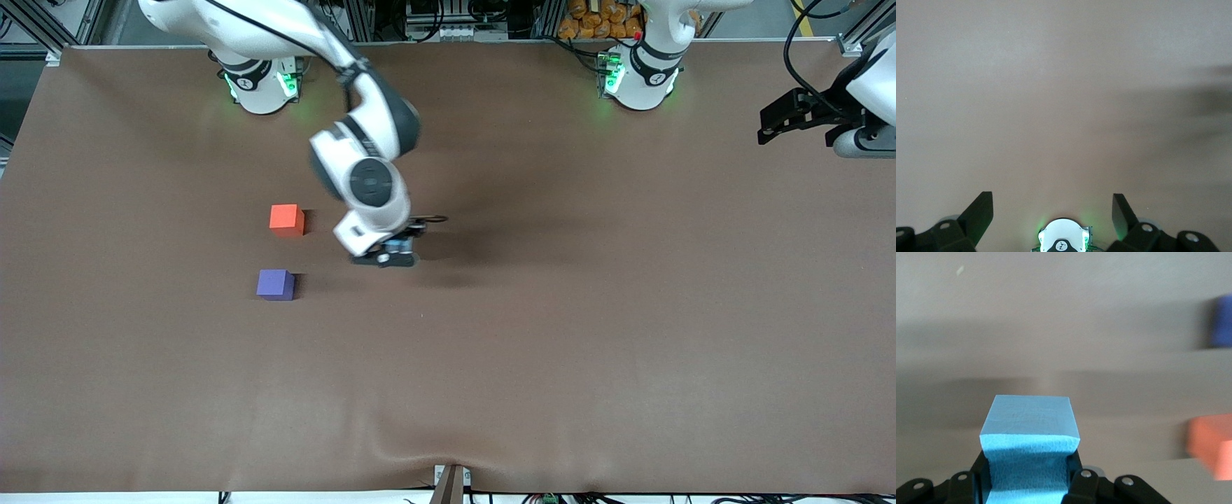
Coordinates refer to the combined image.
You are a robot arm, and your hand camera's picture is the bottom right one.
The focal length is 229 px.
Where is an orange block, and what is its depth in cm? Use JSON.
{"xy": [1210, 444], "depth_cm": 29.7}
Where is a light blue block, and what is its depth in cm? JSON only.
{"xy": [1029, 432], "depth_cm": 13.0}
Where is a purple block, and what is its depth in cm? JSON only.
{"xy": [1223, 321], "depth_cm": 27.9}
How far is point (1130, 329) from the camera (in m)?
0.282
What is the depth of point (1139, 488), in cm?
10.1
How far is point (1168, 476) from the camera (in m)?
0.354
